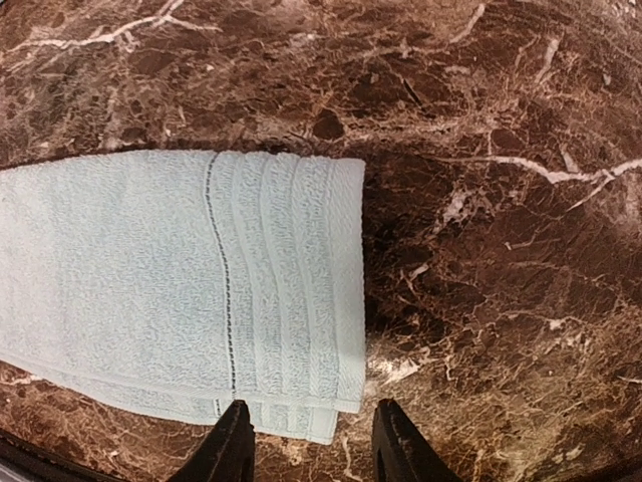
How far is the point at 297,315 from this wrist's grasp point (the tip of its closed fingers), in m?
0.074

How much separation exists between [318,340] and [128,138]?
0.527ft

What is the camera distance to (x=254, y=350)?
0.571ft

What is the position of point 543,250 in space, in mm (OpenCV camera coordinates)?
(128, 5, 161)

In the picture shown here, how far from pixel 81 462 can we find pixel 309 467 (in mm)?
195

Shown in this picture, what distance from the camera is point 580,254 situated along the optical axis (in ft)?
0.520

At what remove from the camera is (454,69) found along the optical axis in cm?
16.3

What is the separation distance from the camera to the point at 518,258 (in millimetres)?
163

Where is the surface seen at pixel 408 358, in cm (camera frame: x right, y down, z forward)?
(5.2, 6.2, 17.1)

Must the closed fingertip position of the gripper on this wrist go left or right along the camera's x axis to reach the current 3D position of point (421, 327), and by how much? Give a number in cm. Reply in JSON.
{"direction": "right", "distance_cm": 5.7}

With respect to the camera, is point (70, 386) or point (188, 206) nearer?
point (188, 206)

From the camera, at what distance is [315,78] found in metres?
0.171

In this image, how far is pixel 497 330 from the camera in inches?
6.51

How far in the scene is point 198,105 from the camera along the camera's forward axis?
0.583ft

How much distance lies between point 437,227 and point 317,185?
0.067 meters

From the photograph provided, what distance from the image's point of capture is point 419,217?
0.168 m

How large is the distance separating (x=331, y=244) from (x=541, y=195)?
4.80 inches

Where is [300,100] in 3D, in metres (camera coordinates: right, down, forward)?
(-0.006, -0.074, 0.172)

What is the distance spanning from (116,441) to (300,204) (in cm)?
21.5

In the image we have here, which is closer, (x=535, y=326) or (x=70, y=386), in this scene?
(x=535, y=326)

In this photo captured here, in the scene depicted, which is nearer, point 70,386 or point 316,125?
point 316,125

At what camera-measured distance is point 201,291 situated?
17.8cm

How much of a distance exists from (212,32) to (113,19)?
8.8cm

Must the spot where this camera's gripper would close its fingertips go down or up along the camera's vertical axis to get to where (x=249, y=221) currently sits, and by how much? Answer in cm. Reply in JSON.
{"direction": "up", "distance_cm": 6.1}

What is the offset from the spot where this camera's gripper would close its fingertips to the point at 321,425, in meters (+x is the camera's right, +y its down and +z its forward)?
(0.005, 0.047, 0.075)
